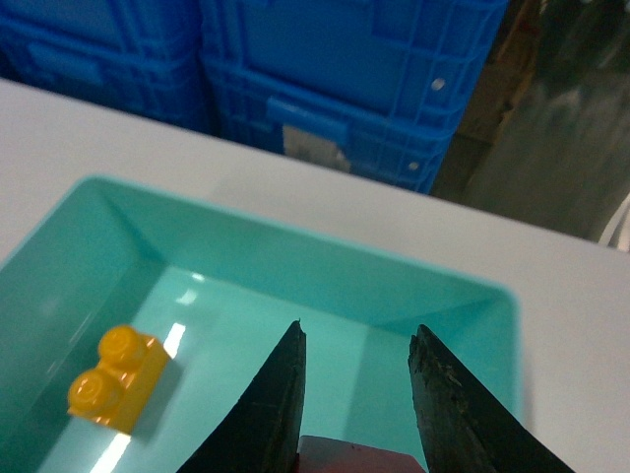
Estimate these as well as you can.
**Roughly how far is the red block seen at x=345, y=455 from the spot at x=492, y=298 in the actual scene, in cm? Return JSON.**
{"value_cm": 19.5}

**Which has the lower depth value, the red block seen at x=345, y=455 or the blue box seen at x=294, y=247? Return JSON.**
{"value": "red block"}

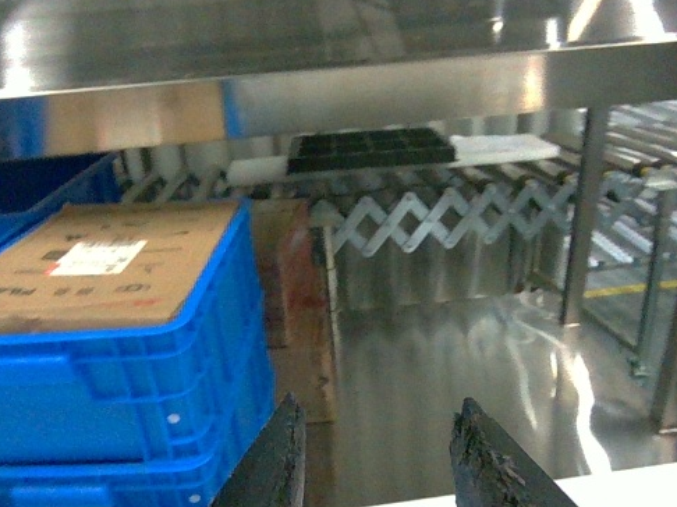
**Roughly how far is the spot at x=555, y=194 from the spot at x=563, y=496 in the actual scene, in cm? Return JSON.**
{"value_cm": 153.6}

**Which has the lower depth value, the spot at x=563, y=496 or the spot at x=220, y=337? Return JSON.**
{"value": "spot at x=563, y=496"}

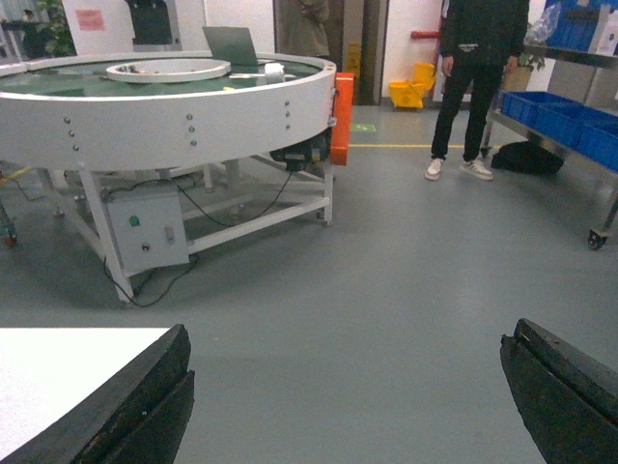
**Roughly how far is the spot at x=139, y=306 from the spot at x=572, y=378 in the actual scene, in cm? Return JSON.**
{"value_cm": 177.9}

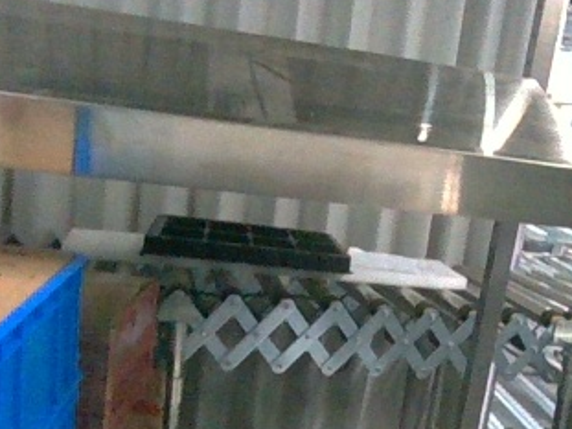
**Roughly how far is the spot at x=344, y=315 from the spot at x=561, y=11 in the actual scene, in cm? Return JSON.**
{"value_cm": 73.4}

